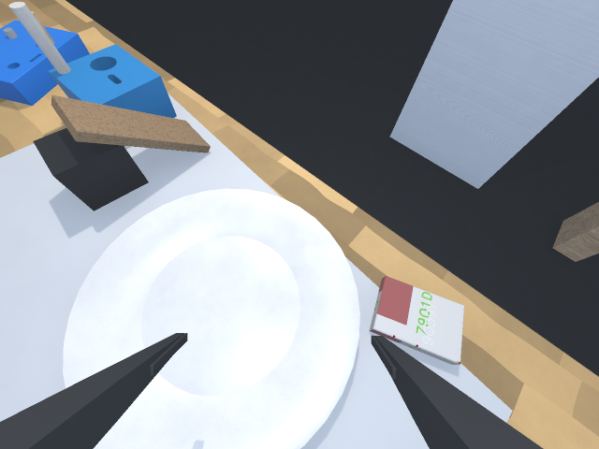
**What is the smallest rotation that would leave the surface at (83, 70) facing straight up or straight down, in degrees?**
0°.

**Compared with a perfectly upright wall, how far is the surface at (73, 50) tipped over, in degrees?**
0°.

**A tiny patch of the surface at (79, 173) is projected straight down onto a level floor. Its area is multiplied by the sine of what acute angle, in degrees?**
0°.

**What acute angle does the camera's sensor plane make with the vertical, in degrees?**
61°.

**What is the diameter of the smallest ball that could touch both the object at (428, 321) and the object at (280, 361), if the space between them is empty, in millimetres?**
12 mm.

